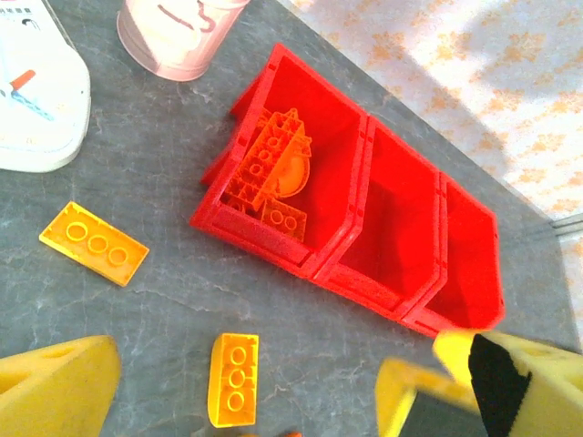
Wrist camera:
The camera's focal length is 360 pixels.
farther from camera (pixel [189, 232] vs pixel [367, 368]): pixel [367, 368]
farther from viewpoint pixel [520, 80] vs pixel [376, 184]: pixel [520, 80]
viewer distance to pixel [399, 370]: 16.2 cm
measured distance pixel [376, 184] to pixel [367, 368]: 22.0 cm
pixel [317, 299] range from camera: 36.4 cm
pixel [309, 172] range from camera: 38.7 cm
